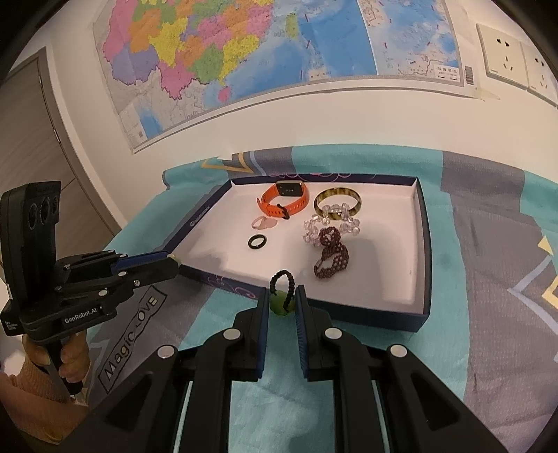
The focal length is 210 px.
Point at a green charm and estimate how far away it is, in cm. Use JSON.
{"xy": [276, 299], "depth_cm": 12.6}
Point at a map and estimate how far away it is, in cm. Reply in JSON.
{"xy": [156, 81], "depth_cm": 34.8}
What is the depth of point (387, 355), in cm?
6.4
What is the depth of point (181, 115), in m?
0.406
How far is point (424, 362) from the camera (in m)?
0.112
